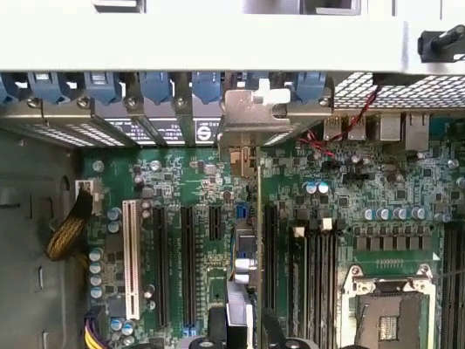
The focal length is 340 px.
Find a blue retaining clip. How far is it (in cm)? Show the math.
Pixel: (155, 86)
Edge pixels: (140, 88), (172, 88)
Apparent size = 172 - 140 = 32 px
Real size ≈ 1.2 cm
Depth = focal length · real size / apparent size = 340 · 1.2 / 32 = 12.8 cm
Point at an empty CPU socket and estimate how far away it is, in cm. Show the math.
Pixel: (386, 318)
Edge pixels: (358, 324), (418, 327)
Apparent size = √((418 - 358)² + (327 - 324)²) = 60 px
Real size ≈ 4.9 cm
Depth = focal length · real size / apparent size = 340 · 4.9 / 60 = 27.8 cm
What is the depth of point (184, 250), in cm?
25.6
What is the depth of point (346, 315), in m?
0.27
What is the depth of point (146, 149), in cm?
25.2
